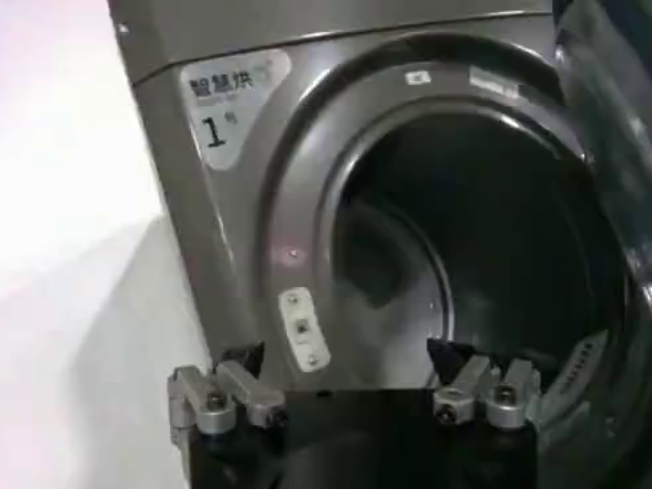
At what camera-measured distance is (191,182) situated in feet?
1.545

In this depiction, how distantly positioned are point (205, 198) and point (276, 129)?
110 mm

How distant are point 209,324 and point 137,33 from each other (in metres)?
0.341

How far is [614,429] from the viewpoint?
1.868 feet

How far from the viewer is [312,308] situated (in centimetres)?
47.8

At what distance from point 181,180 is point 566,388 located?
0.569 meters

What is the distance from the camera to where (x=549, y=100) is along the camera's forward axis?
60.2 cm

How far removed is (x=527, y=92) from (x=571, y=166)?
0.388 feet

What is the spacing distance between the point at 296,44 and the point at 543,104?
0.348m

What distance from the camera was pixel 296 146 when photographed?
0.494 meters

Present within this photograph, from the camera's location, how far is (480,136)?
58.5cm

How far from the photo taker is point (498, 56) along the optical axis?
59.0 cm

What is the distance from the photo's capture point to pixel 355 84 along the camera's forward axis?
0.529 metres

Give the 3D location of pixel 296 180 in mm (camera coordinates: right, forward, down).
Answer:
(-33, 491, -72)

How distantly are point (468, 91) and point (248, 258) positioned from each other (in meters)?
0.362

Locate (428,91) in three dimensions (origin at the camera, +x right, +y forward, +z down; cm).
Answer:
(13.1, 55.8, -19.6)

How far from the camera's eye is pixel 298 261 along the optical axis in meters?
0.482

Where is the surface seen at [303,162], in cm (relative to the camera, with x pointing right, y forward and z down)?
(-2.5, 49.5, -9.2)
